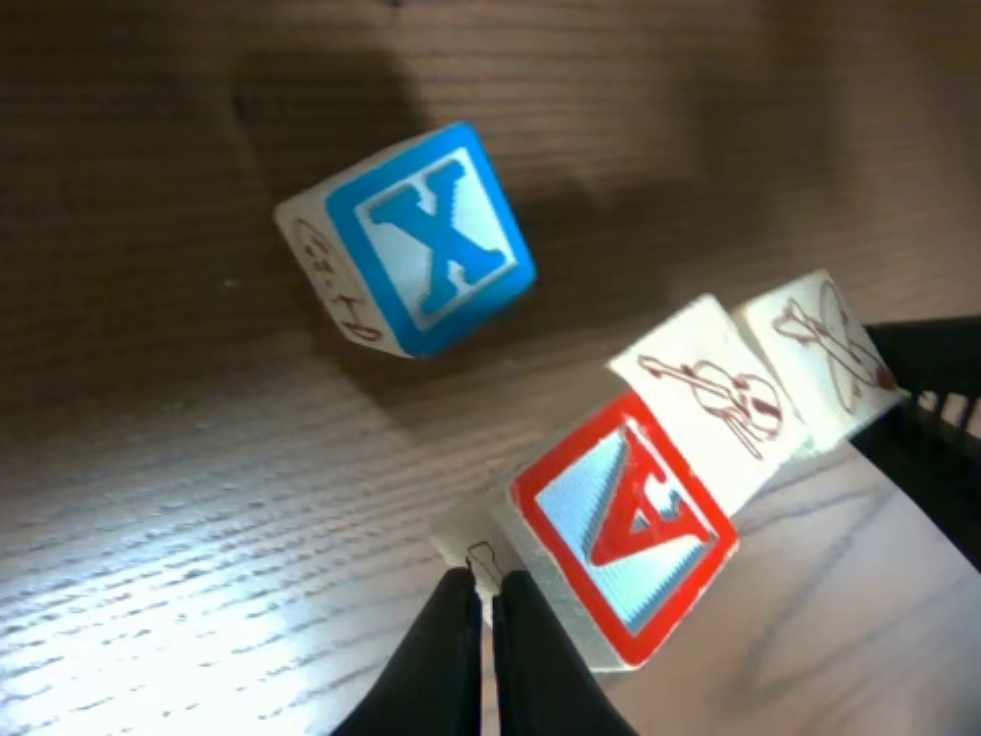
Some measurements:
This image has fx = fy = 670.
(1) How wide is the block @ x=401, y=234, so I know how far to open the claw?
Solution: 3.8 cm
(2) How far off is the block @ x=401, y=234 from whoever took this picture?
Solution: 10.6 cm
